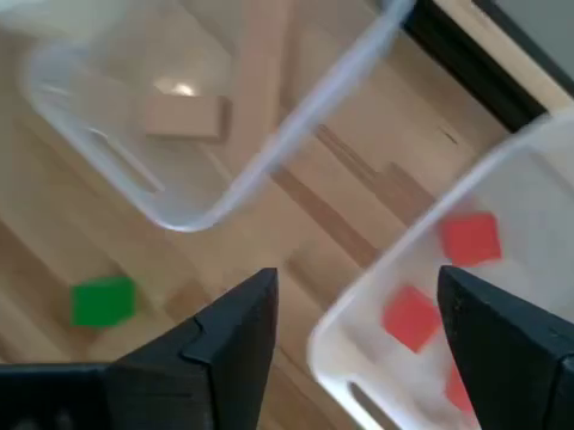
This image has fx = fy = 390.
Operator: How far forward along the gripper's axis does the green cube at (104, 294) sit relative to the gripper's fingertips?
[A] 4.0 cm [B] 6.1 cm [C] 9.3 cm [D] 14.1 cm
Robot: [D]
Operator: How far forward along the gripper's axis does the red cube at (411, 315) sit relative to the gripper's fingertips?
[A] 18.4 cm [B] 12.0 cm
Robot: [B]
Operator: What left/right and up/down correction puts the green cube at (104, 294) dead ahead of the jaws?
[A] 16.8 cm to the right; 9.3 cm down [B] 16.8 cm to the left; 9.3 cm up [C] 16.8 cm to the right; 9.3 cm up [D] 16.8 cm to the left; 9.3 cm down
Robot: [D]
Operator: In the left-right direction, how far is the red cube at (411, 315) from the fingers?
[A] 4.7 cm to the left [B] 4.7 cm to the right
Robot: [B]
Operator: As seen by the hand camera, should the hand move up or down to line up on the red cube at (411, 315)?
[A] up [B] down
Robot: [B]
